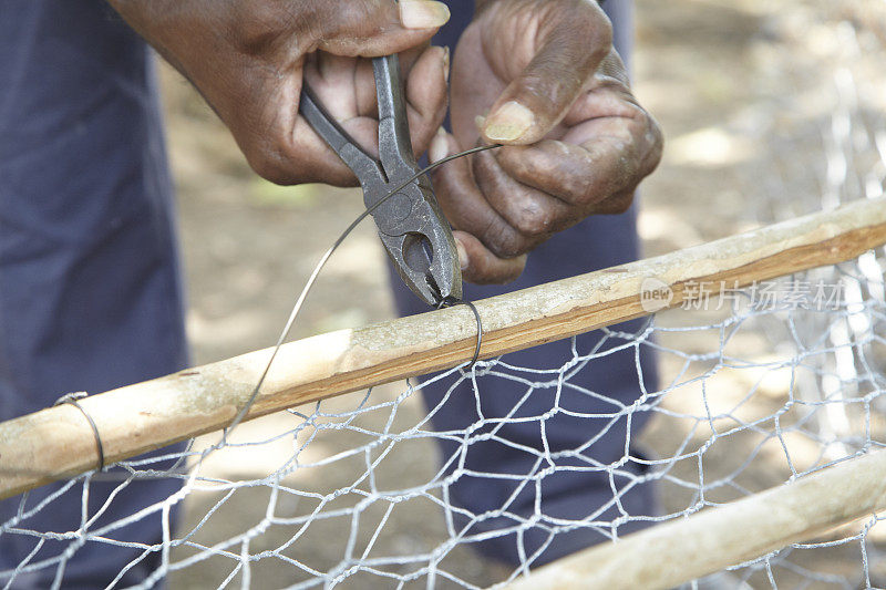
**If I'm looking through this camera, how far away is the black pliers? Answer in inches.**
25.8

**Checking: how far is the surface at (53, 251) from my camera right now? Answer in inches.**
33.0

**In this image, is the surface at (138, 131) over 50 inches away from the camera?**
No

